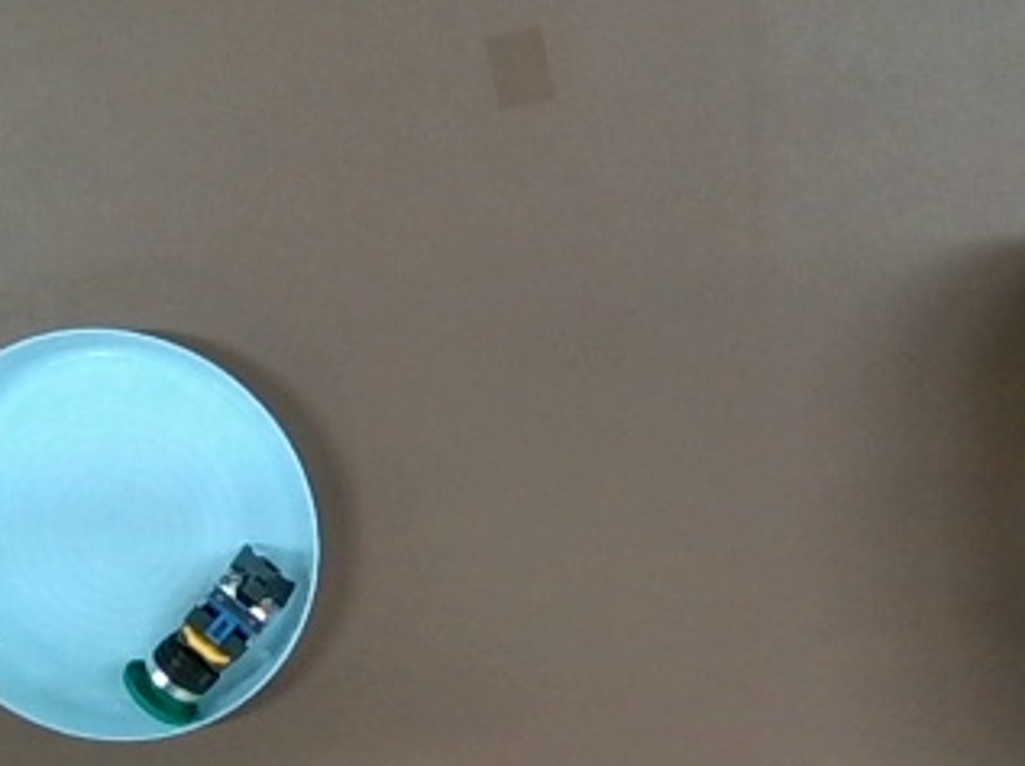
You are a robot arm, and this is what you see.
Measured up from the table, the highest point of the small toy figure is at 3.9 centimetres.
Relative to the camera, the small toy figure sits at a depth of 54.3 centimetres.
